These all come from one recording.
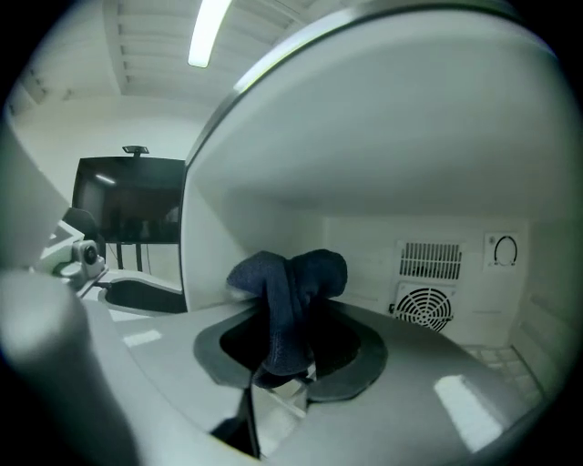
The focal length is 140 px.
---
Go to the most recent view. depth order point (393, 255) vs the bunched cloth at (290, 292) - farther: point (393, 255)
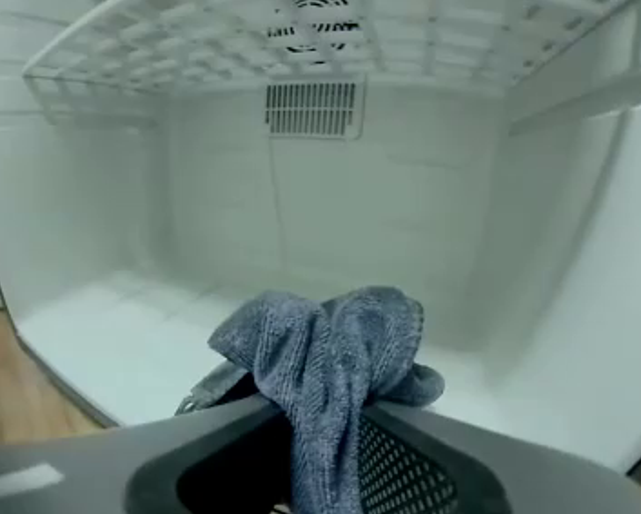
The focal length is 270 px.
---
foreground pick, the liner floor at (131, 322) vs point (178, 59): point (178, 59)
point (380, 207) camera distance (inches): 9.8
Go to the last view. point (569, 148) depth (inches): 3.7
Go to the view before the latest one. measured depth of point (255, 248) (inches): 5.4
